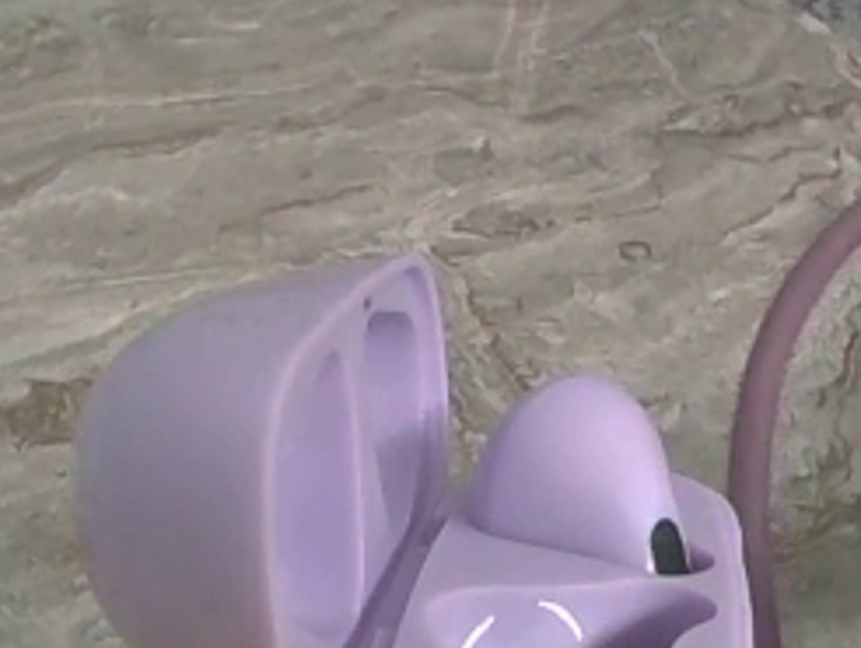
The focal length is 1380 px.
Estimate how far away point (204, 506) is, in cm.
6.5
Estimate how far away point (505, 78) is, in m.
0.590
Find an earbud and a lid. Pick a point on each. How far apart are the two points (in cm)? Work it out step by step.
Earbud: pixel (568, 478), depth ≈ 8.0 cm
Lid: pixel (267, 439), depth ≈ 6.5 cm
Offset in the image plane ≈ 1.5 cm
Depth offset = 8.0 − 6.5 = 1.5 cm
Straight-line distance = √(offset in the image plane² + depth offset²) = √(1.5² + 1.5²) = 2.1 cm
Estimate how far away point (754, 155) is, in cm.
57.8
